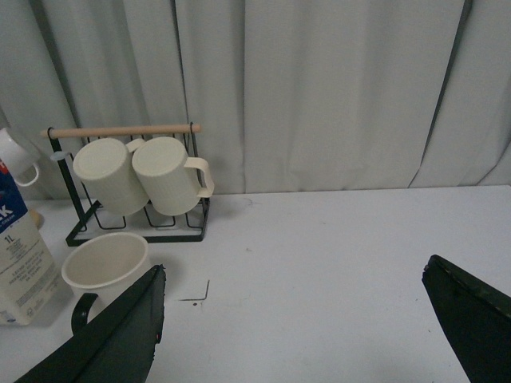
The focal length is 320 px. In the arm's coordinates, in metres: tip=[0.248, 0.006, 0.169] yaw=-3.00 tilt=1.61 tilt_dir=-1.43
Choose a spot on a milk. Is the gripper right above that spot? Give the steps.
Milk: at (20, 256)
Where the gripper would land: below the picture
Gap right in the picture: about -0.264 m
Gap up in the picture: about 0.186 m
Picture right, in the arm's axes = (cos(yaw), sin(yaw)) = (cos(-3.00), sin(-3.00)) = (-0.990, -0.141)
Picture up, in the arm's axes = (-sin(yaw), cos(yaw)) = (0.141, -0.990)
Move = gap right * picture right + gap up * picture up = -0.264 * (-0.990, -0.141) + 0.186 * (0.141, -0.990) = (0.288, -0.147) m
New position = tip + move = (0.248, 0.006) + (0.288, -0.147) = (0.536, -0.141) m
Distance to move = sqrt(0.288^2 + (-0.147)^2) = 0.323 m
Lined up (within 0.02 m)? 0.323 >= 0.02, so no
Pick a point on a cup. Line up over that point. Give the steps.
Cup: at (104, 262)
Where the gripper would land: below the picture
Gap right in the picture: about -0.209 m
Gap up in the picture: about 0.238 m
Picture right, in the arm's axes = (cos(yaw), sin(yaw)) = (cos(-3.00), sin(-3.00)) = (-0.990, -0.141)
Picture up, in the arm's axes = (-sin(yaw), cos(yaw)) = (0.141, -0.990)
Move = gap right * picture right + gap up * picture up = -0.209 * (-0.990, -0.141) + 0.238 * (0.141, -0.990) = (0.240, -0.206) m
New position = tip + move = (0.248, 0.006) + (0.240, -0.206) = (0.488, -0.200) m
Distance to move = sqrt(0.240^2 + (-0.206)^2) = 0.316 m
Lined up before moving (within 0.02 m)? 0.316 >= 0.02, so no
